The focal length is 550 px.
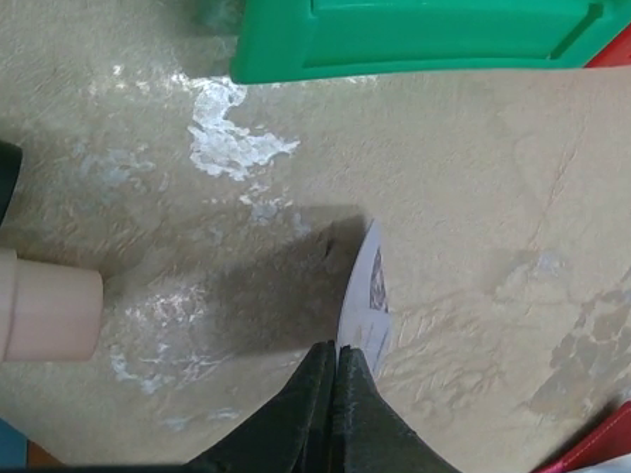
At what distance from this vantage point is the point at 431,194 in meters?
0.209

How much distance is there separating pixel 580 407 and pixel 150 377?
236 millimetres

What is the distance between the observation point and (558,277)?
0.831 ft

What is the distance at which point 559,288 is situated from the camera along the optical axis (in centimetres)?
25.6

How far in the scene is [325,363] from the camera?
124 millimetres

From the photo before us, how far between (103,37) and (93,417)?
0.371 ft

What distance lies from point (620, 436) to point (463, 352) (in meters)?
0.139

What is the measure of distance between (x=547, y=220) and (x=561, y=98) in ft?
0.175

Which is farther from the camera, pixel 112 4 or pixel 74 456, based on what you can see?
pixel 74 456

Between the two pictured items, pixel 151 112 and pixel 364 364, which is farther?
pixel 151 112

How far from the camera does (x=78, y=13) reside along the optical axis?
147 millimetres

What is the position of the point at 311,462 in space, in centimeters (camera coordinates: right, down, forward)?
(-0.1, 3.1, 7.4)

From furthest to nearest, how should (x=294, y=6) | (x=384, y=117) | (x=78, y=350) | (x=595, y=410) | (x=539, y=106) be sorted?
(x=595, y=410) → (x=539, y=106) → (x=384, y=117) → (x=78, y=350) → (x=294, y=6)

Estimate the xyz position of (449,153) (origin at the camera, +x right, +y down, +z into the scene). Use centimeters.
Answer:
(5.1, -3.2, 20.7)

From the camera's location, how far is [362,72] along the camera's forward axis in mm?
149

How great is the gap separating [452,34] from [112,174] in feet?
0.334

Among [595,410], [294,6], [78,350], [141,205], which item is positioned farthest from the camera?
[595,410]

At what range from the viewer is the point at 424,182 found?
0.206 metres

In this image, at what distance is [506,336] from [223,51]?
175mm

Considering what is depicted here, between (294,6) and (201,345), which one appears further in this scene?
(201,345)

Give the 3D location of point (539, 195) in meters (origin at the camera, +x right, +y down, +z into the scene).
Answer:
(0.098, -0.018, 0.233)

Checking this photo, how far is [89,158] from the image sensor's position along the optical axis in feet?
0.516

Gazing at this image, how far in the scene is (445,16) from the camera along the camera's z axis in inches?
5.59
